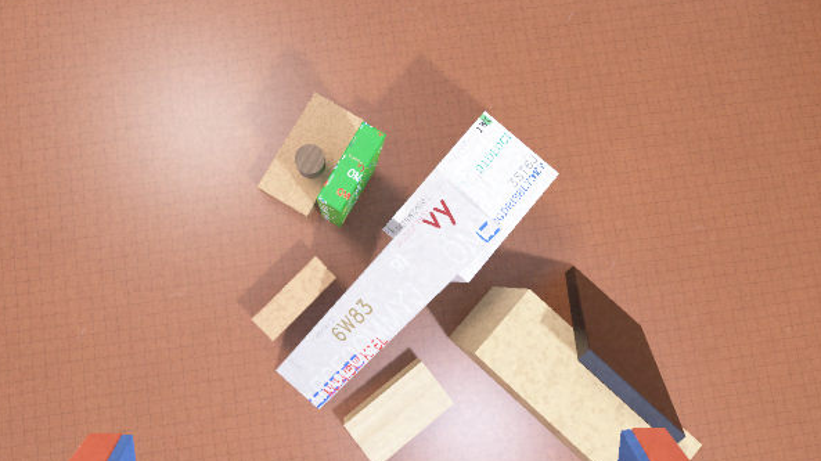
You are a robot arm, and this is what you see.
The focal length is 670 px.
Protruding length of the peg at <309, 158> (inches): 0.9 inches
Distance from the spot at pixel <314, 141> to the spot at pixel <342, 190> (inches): 4.5 inches
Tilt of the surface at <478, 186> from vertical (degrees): 90°
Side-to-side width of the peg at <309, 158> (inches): 0.8 inches
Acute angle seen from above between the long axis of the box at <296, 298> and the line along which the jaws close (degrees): 44°
